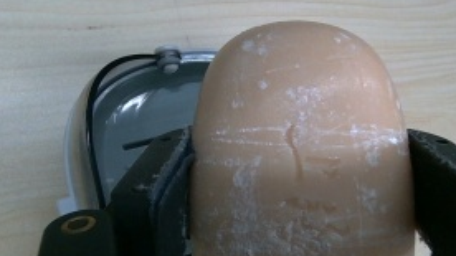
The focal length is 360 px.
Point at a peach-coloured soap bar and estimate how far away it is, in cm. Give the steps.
Position in the image: (303, 194)
Edge pixels: (192, 175), (410, 175)
Apparent size = 410 - 192 = 218 px
Real size ≈ 4.8 cm
Distance = focal length × real size / apparent size = 360 × 4.8 / 218 = 7.9 cm
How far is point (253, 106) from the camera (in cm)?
7.8
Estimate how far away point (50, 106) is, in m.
0.161
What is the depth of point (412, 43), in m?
0.286
